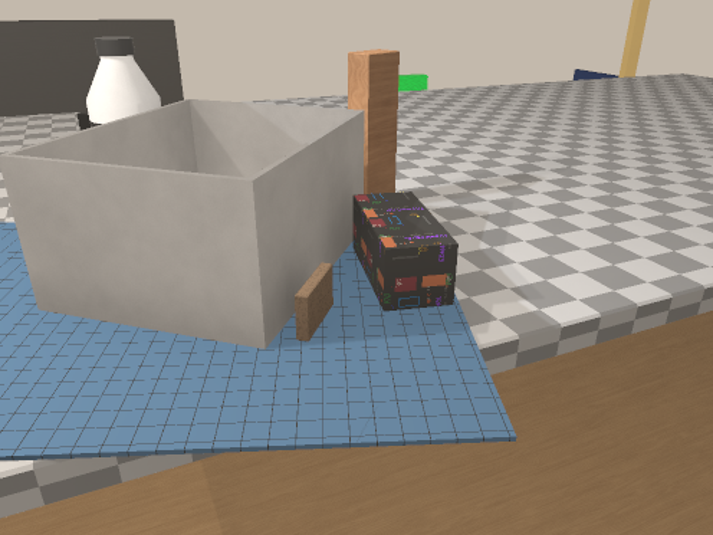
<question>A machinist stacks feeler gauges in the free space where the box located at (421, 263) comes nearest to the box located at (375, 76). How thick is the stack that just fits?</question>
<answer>9.3 cm</answer>
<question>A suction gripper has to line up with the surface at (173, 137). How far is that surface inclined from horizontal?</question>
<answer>90 deg</answer>
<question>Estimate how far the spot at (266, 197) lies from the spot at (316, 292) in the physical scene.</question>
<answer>7.2 cm</answer>
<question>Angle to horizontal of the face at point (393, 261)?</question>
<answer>90 deg</answer>
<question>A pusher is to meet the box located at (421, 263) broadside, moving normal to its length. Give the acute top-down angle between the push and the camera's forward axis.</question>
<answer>79 deg</answer>
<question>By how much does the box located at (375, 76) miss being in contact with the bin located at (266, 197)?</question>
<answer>4.9 cm</answer>
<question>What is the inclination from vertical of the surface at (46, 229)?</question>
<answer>0 deg</answer>
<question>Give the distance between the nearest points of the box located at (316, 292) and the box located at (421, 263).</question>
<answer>3.3 cm</answer>
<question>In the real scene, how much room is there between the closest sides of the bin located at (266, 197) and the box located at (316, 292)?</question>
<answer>1.4 cm</answer>
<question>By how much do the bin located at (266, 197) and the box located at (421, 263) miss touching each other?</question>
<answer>0.5 cm</answer>
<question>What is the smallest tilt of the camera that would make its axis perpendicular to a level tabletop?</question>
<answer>65 deg</answer>
